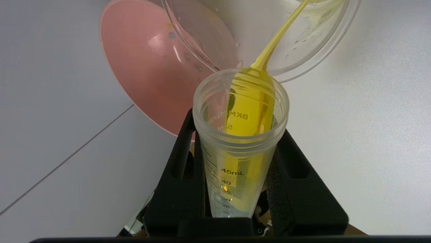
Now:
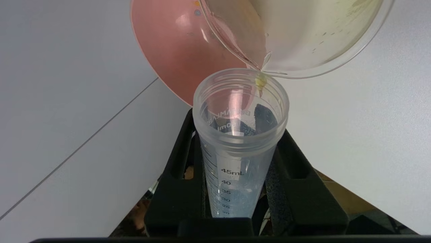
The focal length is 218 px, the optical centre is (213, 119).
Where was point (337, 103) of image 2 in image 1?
[316, 122]
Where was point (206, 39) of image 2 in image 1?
[182, 62]
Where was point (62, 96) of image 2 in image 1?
[21, 122]
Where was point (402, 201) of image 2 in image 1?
[389, 224]
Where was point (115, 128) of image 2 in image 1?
[84, 159]
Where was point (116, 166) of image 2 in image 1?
[84, 203]
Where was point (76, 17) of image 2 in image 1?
[42, 38]
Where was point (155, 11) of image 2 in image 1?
[127, 32]
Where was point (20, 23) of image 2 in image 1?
out of view
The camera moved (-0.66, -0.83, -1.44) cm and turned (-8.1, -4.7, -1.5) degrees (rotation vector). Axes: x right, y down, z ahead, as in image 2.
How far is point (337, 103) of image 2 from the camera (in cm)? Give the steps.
In image 1: (316, 122)
Lens distortion: small
With the camera's turn undone = (316, 122) rotated by (8.1, 4.7, 1.5) degrees = (340, 94)
Shift in y = 94 - 103 = -9 px, too small to triangulate
Estimated depth: about 23.7 cm
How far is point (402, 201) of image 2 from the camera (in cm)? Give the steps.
In image 1: (389, 224)
Lens distortion: small
With the camera's turn undone = (389, 224) rotated by (8.1, 4.7, 1.5) degrees = (406, 199)
Shift in x = 406 - 402 = 4 px, too small to triangulate
Estimated depth: about 28.5 cm
